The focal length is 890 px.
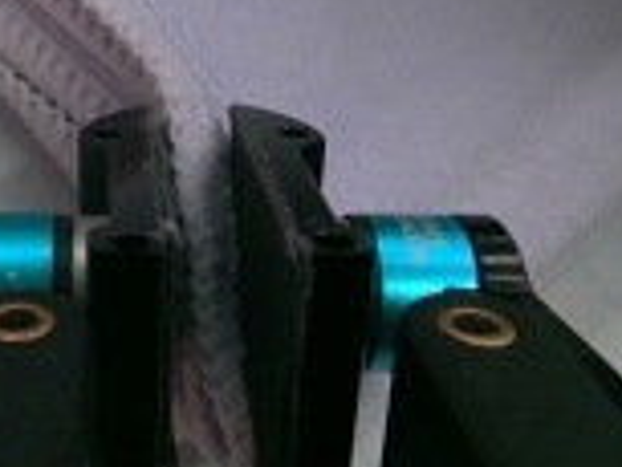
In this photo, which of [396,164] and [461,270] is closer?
[461,270]

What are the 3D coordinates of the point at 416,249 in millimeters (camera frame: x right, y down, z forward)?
(9, 1, 83)

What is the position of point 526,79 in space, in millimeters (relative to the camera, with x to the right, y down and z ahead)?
(37, -27, 165)

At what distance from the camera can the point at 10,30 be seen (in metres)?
0.10

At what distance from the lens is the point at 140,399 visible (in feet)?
0.25

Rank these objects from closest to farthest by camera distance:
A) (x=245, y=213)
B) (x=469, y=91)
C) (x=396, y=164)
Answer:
(x=245, y=213) → (x=396, y=164) → (x=469, y=91)

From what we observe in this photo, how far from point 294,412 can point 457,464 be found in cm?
1.7

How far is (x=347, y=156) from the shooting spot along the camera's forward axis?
12.6 centimetres

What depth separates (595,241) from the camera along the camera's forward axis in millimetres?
163

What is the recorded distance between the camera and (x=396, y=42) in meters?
0.15

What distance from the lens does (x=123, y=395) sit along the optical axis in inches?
2.99

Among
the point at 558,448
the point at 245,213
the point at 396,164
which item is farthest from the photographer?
the point at 396,164

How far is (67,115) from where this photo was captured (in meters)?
0.10

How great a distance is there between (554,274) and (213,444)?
7.1 centimetres

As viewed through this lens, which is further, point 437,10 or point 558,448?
point 437,10

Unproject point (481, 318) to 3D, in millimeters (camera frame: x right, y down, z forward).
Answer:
(13, 7, 76)

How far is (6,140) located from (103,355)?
39 mm

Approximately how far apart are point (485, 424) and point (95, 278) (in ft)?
0.10

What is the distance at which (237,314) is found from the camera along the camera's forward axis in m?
0.09

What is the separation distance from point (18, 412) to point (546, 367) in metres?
0.04

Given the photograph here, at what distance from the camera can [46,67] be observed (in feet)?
0.33
